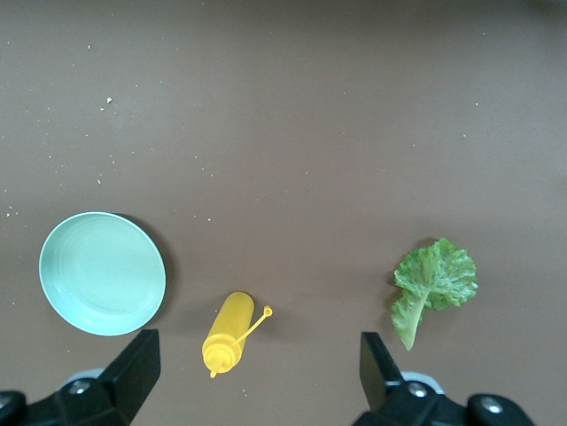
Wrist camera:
The estimated depth of the spot at (x=316, y=330) from the camera is 550 mm.
The estimated depth of the spot at (x=374, y=404) from the camera is 123 mm.
The estimated depth of the spot at (x=180, y=51) from the camera is 488 mm.
